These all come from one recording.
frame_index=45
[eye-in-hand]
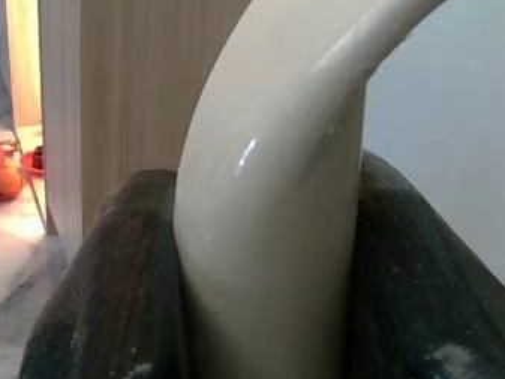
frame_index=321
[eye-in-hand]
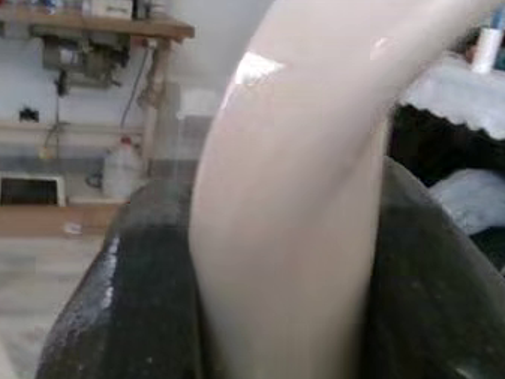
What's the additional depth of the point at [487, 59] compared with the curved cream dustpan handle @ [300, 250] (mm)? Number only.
1434
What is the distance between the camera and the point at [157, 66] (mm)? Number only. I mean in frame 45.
967
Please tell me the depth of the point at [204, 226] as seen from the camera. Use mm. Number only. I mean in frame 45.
65
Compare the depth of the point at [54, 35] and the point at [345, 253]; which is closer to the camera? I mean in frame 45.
point at [345, 253]
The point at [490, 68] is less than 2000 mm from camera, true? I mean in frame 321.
Yes.
